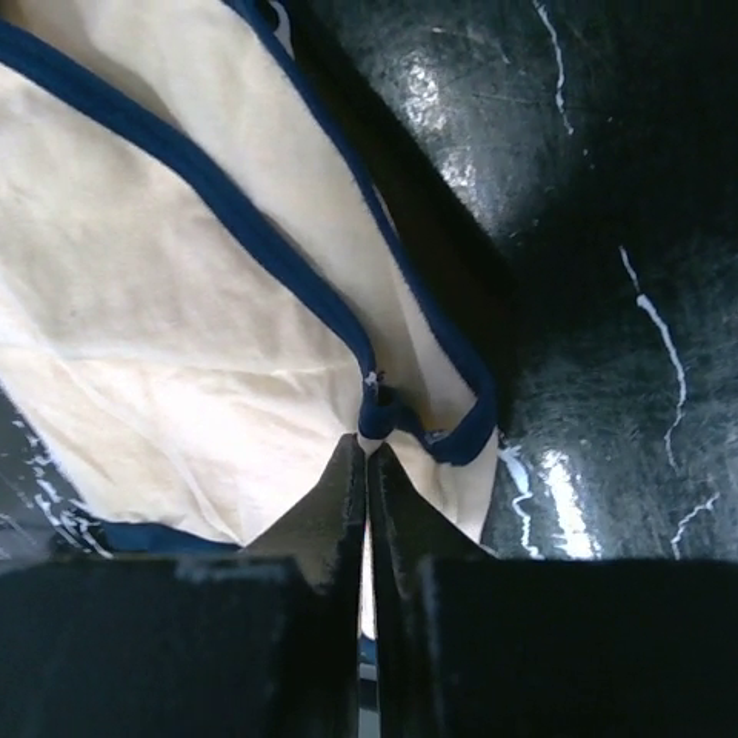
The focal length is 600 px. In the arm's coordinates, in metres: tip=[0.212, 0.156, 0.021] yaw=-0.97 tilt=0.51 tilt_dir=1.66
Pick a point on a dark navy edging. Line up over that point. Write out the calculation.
Dark navy edging: pixel (458, 445)
Going straight down, the gripper lands at: (389, 424)
Offset right in the image ~ 0.023 m
Offset up in the image ~ 0.012 m (measured parallel to the ground, though from here the point appears below the landing spot)
Image right, in the arm's axes = (cos(yaw), sin(yaw)) = (cos(-0.97), sin(-0.97)) = (0.565, -0.825)
Image up, in the arm's axes = (-sin(yaw), cos(yaw)) = (0.825, 0.565)
Move = offset right * image right + offset up * image up = 0.023 * (0.565, -0.825) + 0.012 * (0.825, 0.565) = (0.023, -0.012) m
New position = tip + move = (0.212, 0.156) + (0.023, -0.012) = (0.235, 0.144) m
Distance to move = sqrt(0.023**2 + (-0.012)**2) = 0.026 m
Already lined up (within 0.02 m)? 0.026 >= 0.02, so no
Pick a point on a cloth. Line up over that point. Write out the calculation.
Cloth: pixel (165, 245)
Going straight down, the gripper lands at: (389, 424)
Offset right in the image ~ -0.051 m
Offset up in the image ~ 0.046 m
Image right, in the arm's axes = (cos(yaw), sin(yaw)) = (cos(-0.97), sin(-0.97)) = (0.565, -0.825)
Image up, in the arm's axes = (-sin(yaw), cos(yaw)) = (0.825, 0.565)
Move = offset right * image right + offset up * image up = -0.051 * (0.565, -0.825) + 0.046 * (0.825, 0.565) = (0.009, 0.068) m
New position = tip + move = (0.212, 0.156) + (0.009, 0.068) = (0.221, 0.224) m
Distance to move = sqrt(0.009**2 + 0.068**2) = 0.069 m
Already lined up (within 0.02 m)? 0.069 >= 0.02, so no
